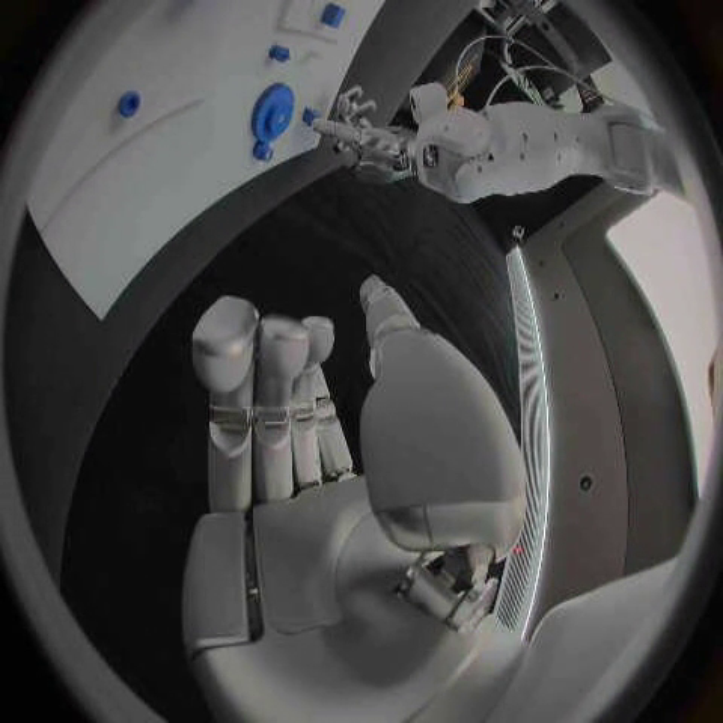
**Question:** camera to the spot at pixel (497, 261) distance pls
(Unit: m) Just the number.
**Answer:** 1.852

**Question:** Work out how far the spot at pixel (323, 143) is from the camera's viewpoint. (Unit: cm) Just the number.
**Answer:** 30.4

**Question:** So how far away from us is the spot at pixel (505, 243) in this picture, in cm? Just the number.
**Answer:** 219.7

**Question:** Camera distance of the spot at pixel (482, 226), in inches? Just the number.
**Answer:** 78.0

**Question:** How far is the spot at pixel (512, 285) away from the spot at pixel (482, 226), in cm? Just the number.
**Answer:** 68.4

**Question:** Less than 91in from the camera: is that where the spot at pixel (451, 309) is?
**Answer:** Yes.

